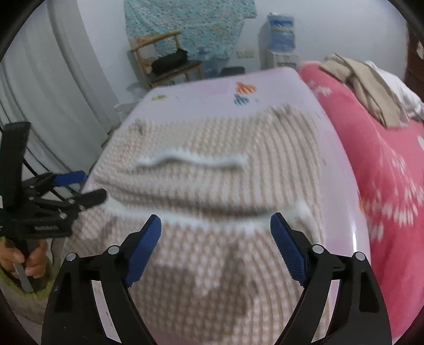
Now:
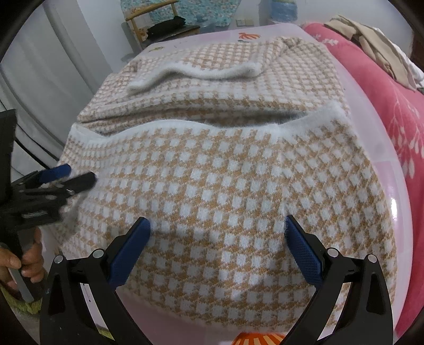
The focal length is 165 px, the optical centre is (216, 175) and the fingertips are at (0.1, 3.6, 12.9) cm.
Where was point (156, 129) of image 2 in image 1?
[166, 222]
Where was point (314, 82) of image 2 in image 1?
[293, 170]
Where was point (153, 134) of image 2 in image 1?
[164, 225]
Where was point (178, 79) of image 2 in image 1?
[179, 164]
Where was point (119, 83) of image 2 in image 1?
[128, 148]
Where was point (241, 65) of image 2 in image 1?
[230, 157]
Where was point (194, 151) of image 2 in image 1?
[192, 242]
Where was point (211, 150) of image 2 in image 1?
[204, 243]
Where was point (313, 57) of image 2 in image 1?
[299, 132]
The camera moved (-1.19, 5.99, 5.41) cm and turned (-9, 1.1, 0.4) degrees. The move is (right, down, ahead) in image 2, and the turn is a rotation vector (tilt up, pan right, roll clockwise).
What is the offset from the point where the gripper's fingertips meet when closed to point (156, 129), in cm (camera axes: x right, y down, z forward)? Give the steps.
Same point in image 1: (166, 222)
Lens distortion: too large to triangulate
Estimated depth ≈ 12.4 cm
Right of the camera ≈ -4.8 cm
Down from the camera ≈ -3.7 cm
Offset = (right, down, depth) - fingertips = (-4.8, -3.7, 12.4) - (0.1, 3.6, 12.9) = (-4.9, -7.3, -0.5) cm
Between the fingers? no
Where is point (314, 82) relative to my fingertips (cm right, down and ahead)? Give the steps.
Same point in image 1: (293, 170)
Lens distortion: too large to triangulate
Estimated depth ≈ 12.3 cm
Right of the camera ≈ 9.8 cm
Down from the camera ≈ -9.2 cm
Offset = (right, down, depth) - fingertips = (9.8, -9.2, 12.3) - (0.1, 3.6, 12.9) = (9.7, -12.8, -0.6) cm
Between the fingers? no
